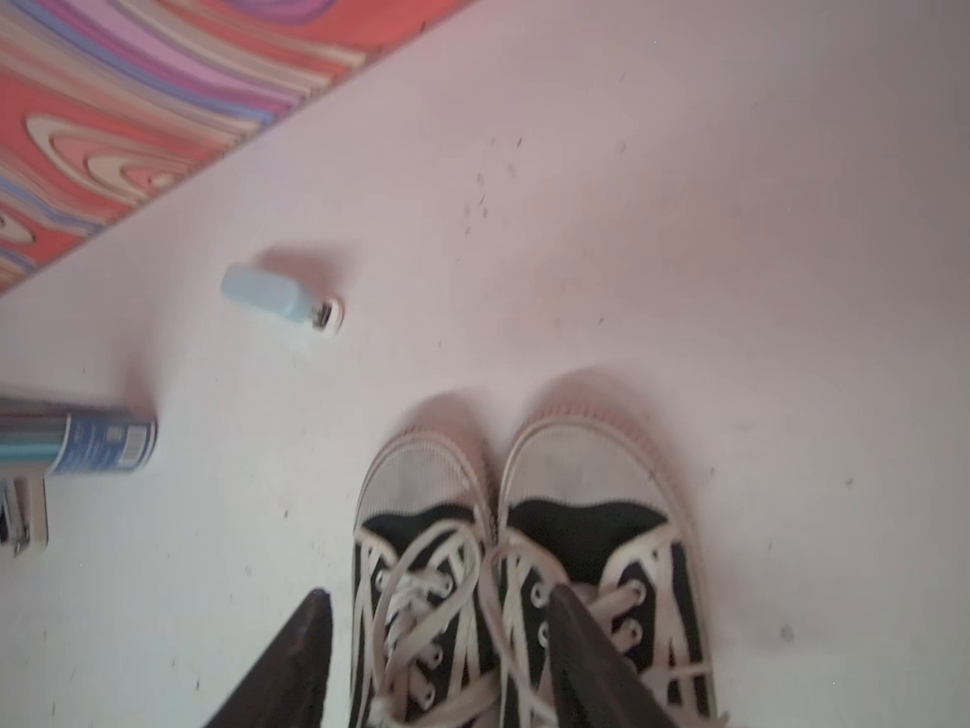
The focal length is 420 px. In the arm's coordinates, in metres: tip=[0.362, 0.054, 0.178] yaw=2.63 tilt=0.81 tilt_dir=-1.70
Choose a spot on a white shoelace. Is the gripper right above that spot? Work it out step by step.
White shoelace: pixel (406, 624)
Spot straight below the gripper: (538, 550)
Gap right in the image ≈ -0.072 m
Gap up in the image ≈ -0.037 m
Image right, in the arm's axes = (cos(yaw), sin(yaw)) = (cos(2.63), sin(2.63)) = (-0.872, 0.490)
Image up, in the arm's axes = (-sin(yaw), cos(yaw)) = (-0.490, -0.872)
Move = gap right · image right + gap up · image up = -0.072 · (-0.872, 0.490) + (-0.037) · (-0.490, -0.872) = (0.081, -0.003) m
Goal = tip + move = (0.362, 0.054) + (0.081, -0.003) = (0.443, 0.051) m
Distance to move = √(0.081² + (-0.003)²) = 0.081 m
Lined up (within 0.02 m)? 0.081 ≥ 0.02, so no
